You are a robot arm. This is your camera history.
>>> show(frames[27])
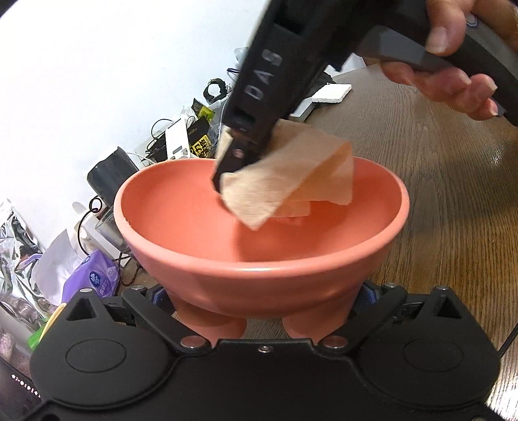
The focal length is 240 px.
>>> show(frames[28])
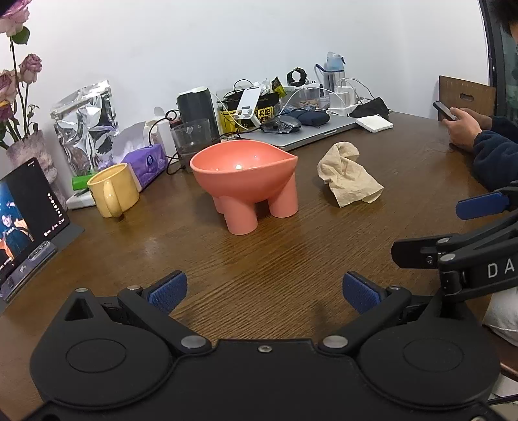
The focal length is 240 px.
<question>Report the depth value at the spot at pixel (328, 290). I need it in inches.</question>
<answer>8.0 in</answer>
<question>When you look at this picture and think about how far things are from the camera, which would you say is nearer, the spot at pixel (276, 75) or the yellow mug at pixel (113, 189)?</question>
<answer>The yellow mug at pixel (113, 189)</answer>
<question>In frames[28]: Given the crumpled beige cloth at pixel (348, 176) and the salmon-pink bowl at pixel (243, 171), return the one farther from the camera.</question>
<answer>The crumpled beige cloth</answer>
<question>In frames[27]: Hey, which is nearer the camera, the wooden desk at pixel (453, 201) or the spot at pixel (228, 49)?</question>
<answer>The wooden desk at pixel (453, 201)</answer>
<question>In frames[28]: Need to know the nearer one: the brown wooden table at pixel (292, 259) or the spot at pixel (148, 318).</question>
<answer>The spot at pixel (148, 318)</answer>
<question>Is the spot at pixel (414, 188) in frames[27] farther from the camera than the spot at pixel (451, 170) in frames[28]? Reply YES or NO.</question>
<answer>NO</answer>
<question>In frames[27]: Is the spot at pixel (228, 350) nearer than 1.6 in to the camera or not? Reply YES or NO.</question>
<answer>NO</answer>
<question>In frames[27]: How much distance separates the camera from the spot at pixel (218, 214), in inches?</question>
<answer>6.4 in</answer>
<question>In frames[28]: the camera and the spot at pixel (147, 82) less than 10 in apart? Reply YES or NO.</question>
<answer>NO</answer>
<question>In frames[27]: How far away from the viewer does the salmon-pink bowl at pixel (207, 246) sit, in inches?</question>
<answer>5.8 in</answer>
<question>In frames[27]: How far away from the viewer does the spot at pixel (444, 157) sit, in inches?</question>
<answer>6.9 in</answer>
